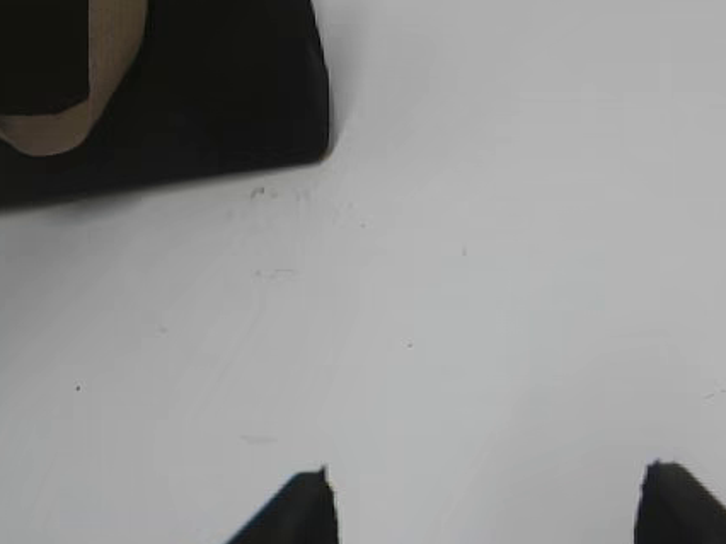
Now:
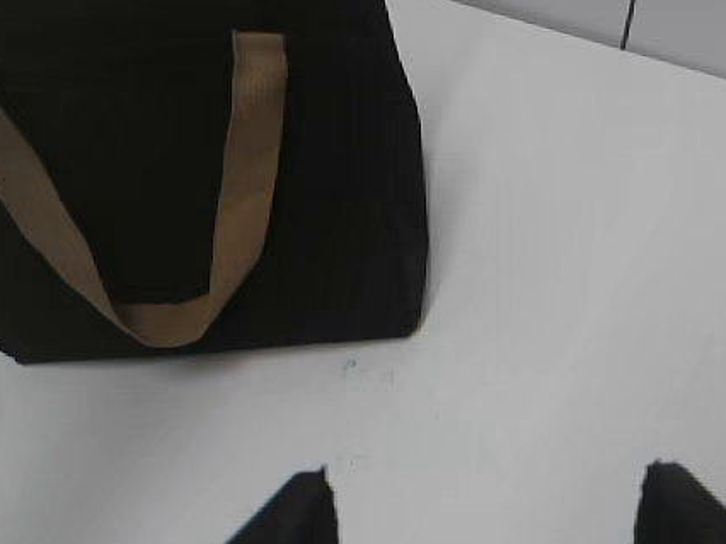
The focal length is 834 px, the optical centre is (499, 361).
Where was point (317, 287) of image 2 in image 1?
[212, 89]
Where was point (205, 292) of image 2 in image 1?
[84, 96]
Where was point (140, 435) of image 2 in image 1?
[22, 279]
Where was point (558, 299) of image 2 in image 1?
[473, 118]
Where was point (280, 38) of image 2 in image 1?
out of view
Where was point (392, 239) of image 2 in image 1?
[289, 24]
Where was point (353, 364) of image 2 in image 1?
[262, 192]
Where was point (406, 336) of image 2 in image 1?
[316, 161]
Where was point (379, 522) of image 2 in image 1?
[311, 331]
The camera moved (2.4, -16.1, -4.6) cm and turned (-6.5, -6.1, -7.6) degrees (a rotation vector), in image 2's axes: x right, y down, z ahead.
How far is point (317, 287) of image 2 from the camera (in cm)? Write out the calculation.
In image 1: (212, 89)
Lens distortion: small
Corrected for the turn = (212, 89) rotated by (6.5, 6.1, 7.6) degrees = (342, -41)
Parallax in y = -41 - 287 = -328 px
Pixels from centre = -41 - 361 = -402 px
Depth = (focal length * move down - pixels from centre * move ahead) / parallax = (834 * (-16.1) - (-402) * (-4.6)) / (-328) = (-13427.4 - 1849.2) / (-328) = -15276.6 / (-328) = 46.6 cm
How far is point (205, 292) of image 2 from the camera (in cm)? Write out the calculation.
In image 1: (84, 96)
Lens distortion: small
Corrected for the turn = (84, 96) rotated by (6.5, 6.1, 7.6) degrees = (217, -46)
Parallax in y = -46 - 292 = -338 px
Pixels from centre = -46 - 361 = -407 px
Depth = (focal length * move down - pixels from centre * move ahead) / parallax = (834 * (-16.1) - (-407) * (-4.6)) / (-338) = (-13427.4 - 1872.2) / (-338) = -15299.6 / (-338) = 45.3 cm
